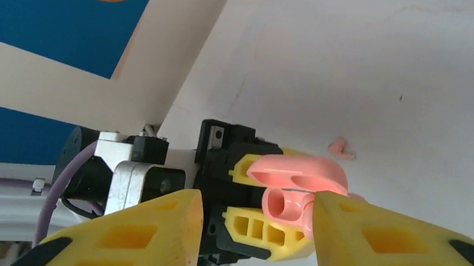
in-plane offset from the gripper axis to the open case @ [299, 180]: 0.9 inches to the right, 1.6 inches down
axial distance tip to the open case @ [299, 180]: 2.2 inches
